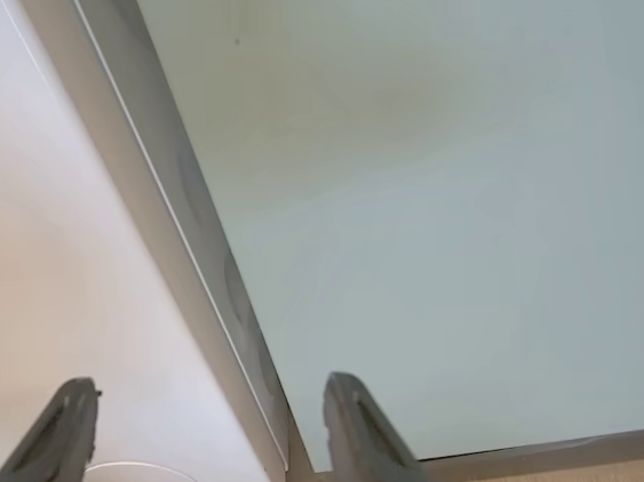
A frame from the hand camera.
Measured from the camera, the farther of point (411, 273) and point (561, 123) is point (411, 273).
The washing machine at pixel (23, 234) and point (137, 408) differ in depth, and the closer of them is the washing machine at pixel (23, 234).
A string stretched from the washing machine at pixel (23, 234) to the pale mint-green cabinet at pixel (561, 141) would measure 25.0 cm.
